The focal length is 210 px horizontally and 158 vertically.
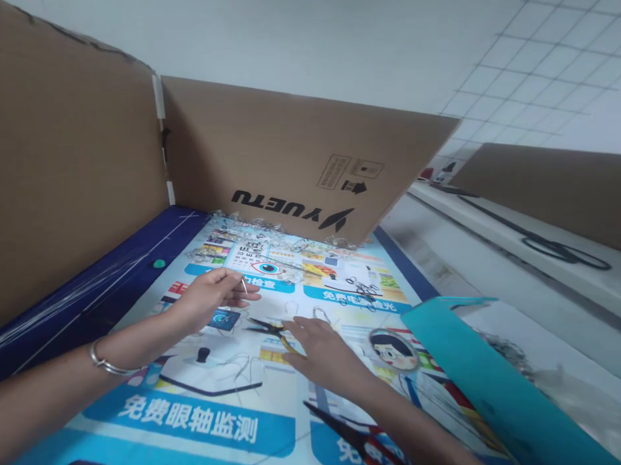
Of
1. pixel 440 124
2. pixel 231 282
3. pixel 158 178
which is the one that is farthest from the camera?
pixel 158 178

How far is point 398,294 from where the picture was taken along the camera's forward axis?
579 mm

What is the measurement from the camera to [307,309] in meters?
0.429

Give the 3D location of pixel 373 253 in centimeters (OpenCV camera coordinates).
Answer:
(19.0, 8.8, 73.9)

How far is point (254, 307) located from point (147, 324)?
21.4 centimetres

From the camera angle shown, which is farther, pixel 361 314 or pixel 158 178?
pixel 158 178

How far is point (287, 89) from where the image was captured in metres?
0.733

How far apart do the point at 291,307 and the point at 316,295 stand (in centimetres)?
7.6

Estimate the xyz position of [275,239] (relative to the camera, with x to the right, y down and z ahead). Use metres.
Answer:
(-0.103, 0.028, 0.595)

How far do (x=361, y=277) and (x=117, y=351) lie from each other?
524 mm

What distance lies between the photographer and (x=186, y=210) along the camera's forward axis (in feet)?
2.113

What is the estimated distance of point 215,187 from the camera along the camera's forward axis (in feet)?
1.958

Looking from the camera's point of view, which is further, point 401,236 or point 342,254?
point 401,236

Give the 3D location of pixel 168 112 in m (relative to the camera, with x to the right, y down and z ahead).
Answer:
(-0.354, -0.409, 0.455)

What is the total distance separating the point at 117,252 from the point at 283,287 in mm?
397

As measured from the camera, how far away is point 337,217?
64.0 cm

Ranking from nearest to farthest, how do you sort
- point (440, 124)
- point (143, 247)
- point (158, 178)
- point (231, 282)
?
point (231, 282) → point (143, 247) → point (440, 124) → point (158, 178)

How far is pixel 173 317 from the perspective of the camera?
0.205 meters

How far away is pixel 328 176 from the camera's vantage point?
1.837 ft

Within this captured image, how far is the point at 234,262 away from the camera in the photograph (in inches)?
19.04

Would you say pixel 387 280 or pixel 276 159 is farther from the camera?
pixel 387 280

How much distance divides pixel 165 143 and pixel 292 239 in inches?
20.56

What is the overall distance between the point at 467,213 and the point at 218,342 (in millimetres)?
810
